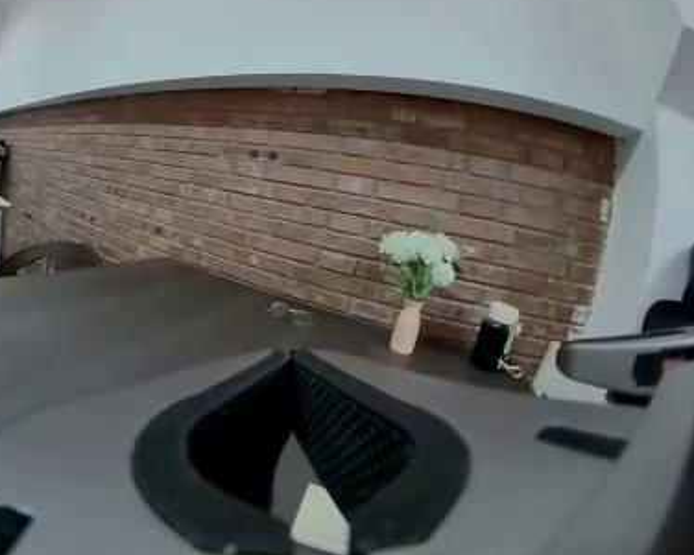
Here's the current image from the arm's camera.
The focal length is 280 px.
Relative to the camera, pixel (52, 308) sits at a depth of 15.2 inches.
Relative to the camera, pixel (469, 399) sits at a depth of 20.9 inches.
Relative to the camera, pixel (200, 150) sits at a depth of 33.1 inches.
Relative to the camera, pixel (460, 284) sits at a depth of 31.3 inches.
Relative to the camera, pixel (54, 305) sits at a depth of 15.6 inches.
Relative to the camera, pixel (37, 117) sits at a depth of 39.5 inches.
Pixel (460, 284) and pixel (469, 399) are 13.6 inches apart.
